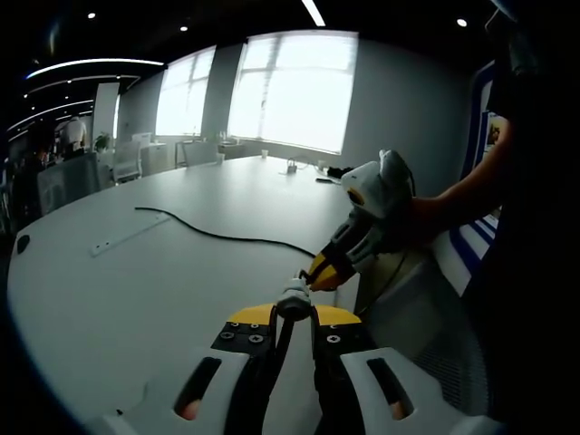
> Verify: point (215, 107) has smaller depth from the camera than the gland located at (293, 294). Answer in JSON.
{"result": false}
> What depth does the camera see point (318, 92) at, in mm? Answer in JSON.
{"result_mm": 2191}
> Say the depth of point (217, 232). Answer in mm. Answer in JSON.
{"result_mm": 507}
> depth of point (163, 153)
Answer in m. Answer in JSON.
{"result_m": 2.896}
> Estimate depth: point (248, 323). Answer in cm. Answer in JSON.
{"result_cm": 8.6}
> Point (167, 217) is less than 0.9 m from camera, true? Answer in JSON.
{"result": true}
